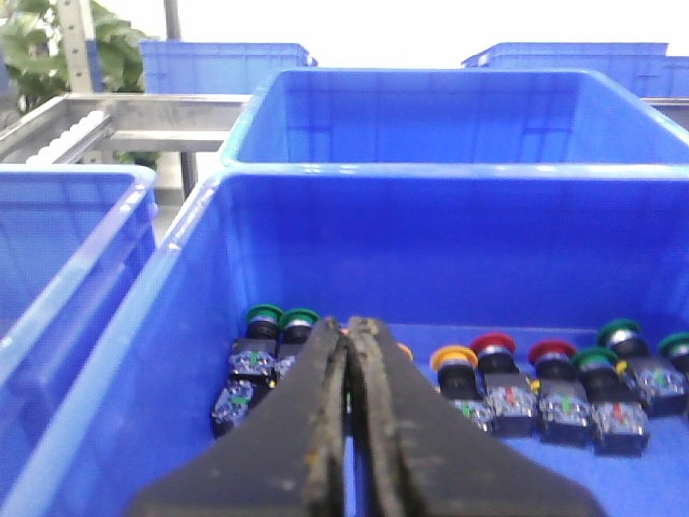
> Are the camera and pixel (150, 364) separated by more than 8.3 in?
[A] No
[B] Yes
[B] Yes
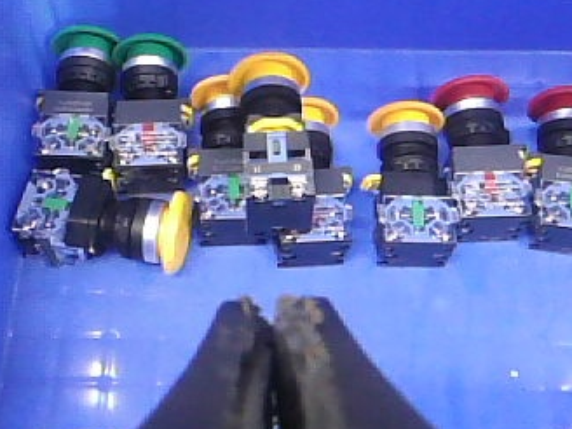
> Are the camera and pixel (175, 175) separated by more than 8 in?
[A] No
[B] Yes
[B] Yes
